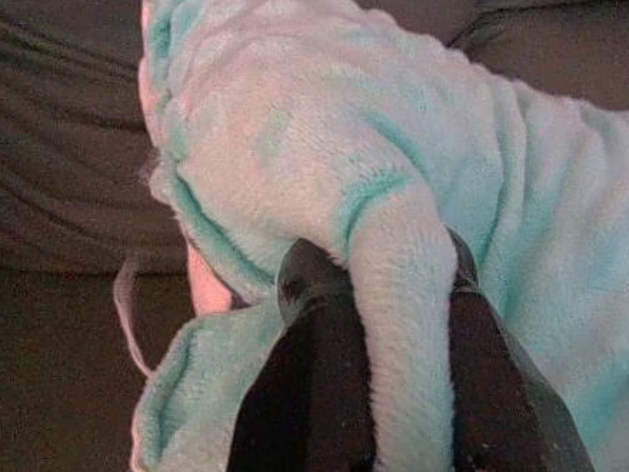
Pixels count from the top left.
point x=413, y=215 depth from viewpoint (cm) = 7.5
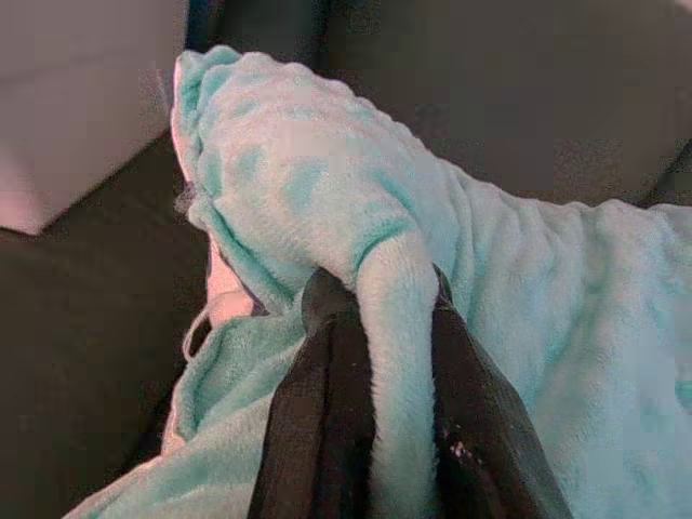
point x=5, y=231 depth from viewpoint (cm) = 33.3
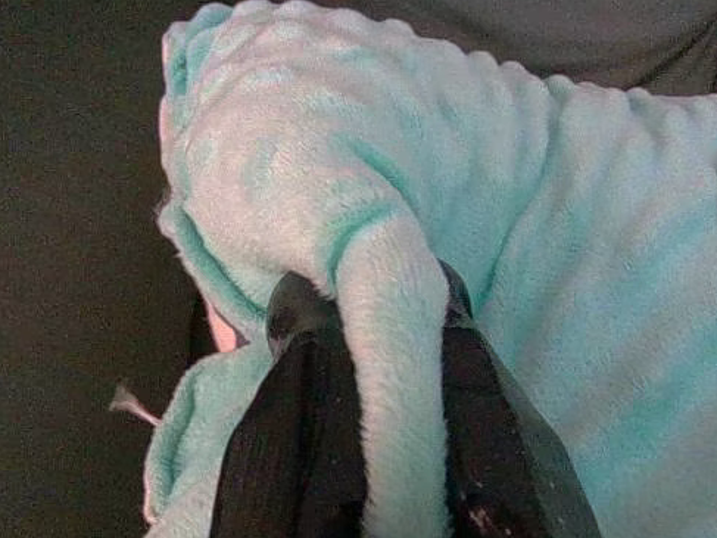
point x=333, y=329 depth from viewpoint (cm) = 7.2
